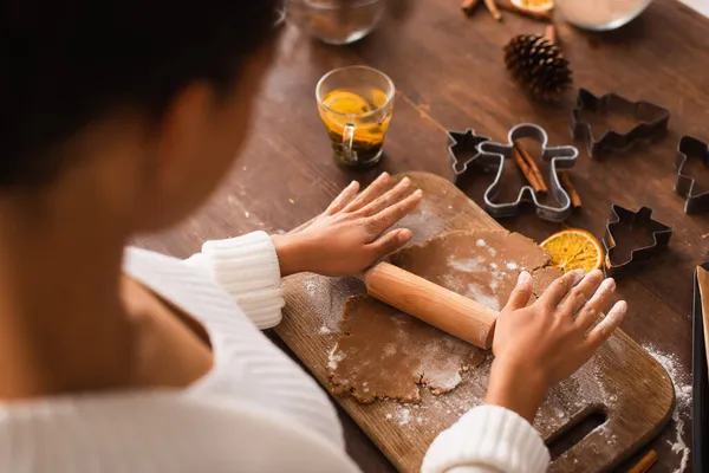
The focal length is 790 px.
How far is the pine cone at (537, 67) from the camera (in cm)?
125.4
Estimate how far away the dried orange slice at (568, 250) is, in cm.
107.2
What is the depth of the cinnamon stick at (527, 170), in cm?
116.2
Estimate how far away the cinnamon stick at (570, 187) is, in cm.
113.9
